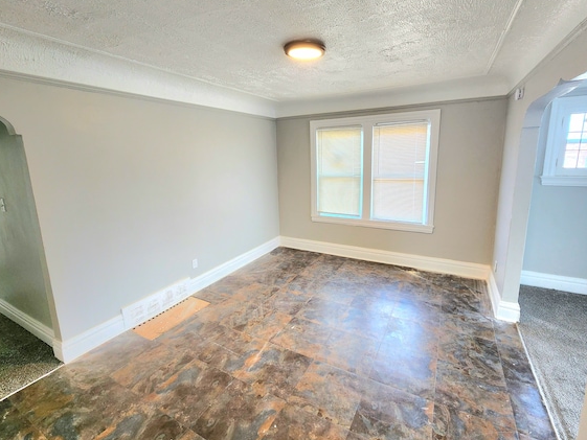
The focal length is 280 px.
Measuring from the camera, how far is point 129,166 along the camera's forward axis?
2578 mm

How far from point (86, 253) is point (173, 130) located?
1453mm

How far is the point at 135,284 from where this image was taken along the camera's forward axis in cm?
276

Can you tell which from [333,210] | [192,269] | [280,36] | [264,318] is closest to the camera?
[280,36]

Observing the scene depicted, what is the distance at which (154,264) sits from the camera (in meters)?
2.91

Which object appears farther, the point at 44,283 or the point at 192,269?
the point at 192,269

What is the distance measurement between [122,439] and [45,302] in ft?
4.93

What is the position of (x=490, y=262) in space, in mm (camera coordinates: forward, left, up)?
(3488, -2467, -528)

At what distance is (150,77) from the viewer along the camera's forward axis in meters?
2.54

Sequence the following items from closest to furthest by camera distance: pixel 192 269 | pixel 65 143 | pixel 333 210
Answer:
pixel 65 143 → pixel 192 269 → pixel 333 210

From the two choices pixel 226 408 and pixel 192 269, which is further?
pixel 192 269

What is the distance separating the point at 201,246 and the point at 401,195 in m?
2.78

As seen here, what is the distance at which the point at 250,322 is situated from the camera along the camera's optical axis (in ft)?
9.13

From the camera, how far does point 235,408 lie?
1.85 metres

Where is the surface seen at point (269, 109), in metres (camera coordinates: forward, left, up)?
(4.24, 0.37, 1.73)

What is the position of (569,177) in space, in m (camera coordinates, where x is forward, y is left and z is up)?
(3.02, -3.04, 0.48)

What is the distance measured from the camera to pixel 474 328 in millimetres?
2595

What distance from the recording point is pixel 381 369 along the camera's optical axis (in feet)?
7.06

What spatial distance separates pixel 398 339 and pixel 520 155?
1.94 m

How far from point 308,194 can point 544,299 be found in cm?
323

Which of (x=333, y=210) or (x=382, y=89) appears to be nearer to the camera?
(x=382, y=89)

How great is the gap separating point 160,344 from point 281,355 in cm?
110

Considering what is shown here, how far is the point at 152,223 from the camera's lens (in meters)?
2.85
